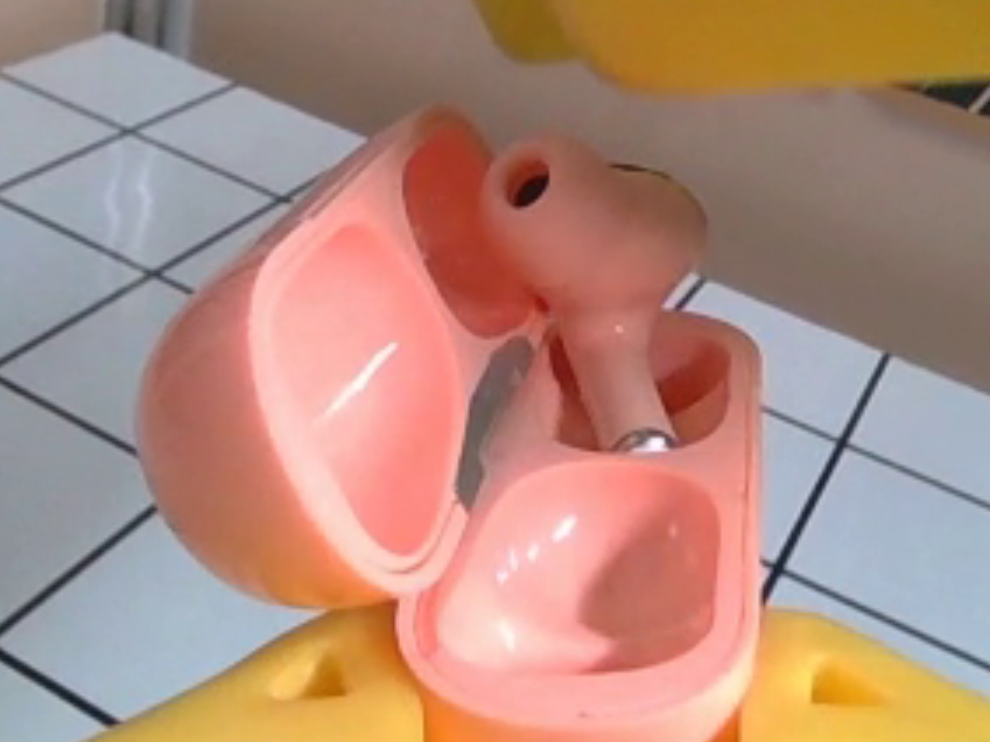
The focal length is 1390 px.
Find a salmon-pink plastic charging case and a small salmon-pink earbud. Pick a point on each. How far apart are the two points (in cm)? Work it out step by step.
Salmon-pink plastic charging case: pixel (575, 621), depth ≈ 8.9 cm
Small salmon-pink earbud: pixel (599, 236), depth ≈ 10.5 cm
Difference in the image plane ≈ 2.4 cm
Depth difference = 10.5 - 8.9 = 1.6 cm
Straight-line distance = √(difference in the image plane² + depth difference²) = √(2.4² + 1.6²) = 2.9 cm
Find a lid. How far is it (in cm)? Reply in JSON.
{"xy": [306, 397], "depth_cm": 8.1}
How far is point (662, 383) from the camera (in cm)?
11.0
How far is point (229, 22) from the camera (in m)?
0.876
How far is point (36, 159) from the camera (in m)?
0.692
